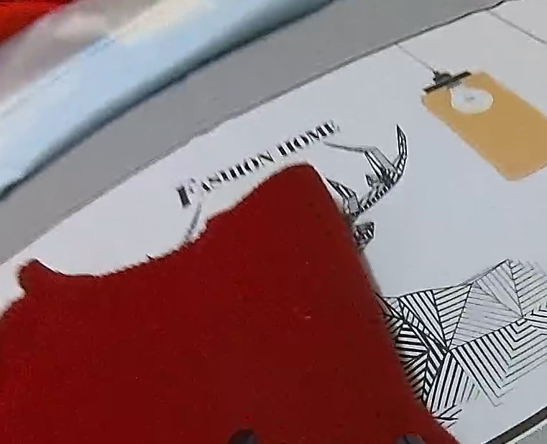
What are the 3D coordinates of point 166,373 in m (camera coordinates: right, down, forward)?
(-0.056, 0.075, 0.263)

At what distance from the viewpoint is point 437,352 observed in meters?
0.241

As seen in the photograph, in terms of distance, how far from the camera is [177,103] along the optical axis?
19.65 inches

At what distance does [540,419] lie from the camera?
0.658 ft

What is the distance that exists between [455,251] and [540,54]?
0.212 metres

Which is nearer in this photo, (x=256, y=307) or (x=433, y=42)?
(x=256, y=307)

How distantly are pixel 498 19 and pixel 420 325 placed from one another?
319mm

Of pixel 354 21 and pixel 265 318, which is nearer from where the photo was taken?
pixel 265 318

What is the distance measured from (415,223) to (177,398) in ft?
0.531

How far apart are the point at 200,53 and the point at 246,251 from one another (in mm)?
311

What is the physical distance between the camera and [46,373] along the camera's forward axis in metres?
0.293

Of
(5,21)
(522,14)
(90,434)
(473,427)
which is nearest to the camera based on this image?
(473,427)

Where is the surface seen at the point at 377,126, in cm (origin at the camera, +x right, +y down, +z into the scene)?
(7.1, -6.9, 37.3)

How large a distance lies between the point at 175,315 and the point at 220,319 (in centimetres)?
3.0

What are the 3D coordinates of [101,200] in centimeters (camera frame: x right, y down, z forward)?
(-14.3, -2.1, 43.4)

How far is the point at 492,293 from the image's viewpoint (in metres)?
0.252

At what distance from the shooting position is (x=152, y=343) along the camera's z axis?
0.279 meters

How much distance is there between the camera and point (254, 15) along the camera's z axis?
532 mm

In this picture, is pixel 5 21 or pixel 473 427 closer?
pixel 473 427

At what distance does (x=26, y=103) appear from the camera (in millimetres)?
606

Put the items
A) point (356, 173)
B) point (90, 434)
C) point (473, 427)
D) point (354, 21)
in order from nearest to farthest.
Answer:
point (473, 427) < point (90, 434) < point (356, 173) < point (354, 21)

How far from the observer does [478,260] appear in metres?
0.269

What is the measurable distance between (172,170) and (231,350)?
204 millimetres
